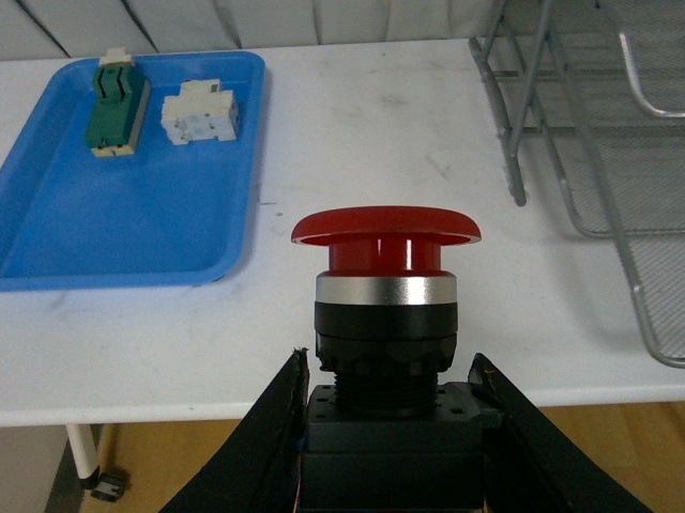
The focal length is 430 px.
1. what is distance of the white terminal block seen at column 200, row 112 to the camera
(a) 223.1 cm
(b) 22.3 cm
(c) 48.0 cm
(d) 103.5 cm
c
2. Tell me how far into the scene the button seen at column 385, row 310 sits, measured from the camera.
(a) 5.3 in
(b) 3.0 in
b
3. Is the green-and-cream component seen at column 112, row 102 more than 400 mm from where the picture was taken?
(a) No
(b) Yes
b
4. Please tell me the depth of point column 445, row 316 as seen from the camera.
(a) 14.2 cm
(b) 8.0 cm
b
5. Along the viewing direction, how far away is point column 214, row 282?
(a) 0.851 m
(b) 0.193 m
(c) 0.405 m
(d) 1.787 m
c
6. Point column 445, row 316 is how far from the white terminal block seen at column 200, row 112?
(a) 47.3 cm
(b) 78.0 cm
a
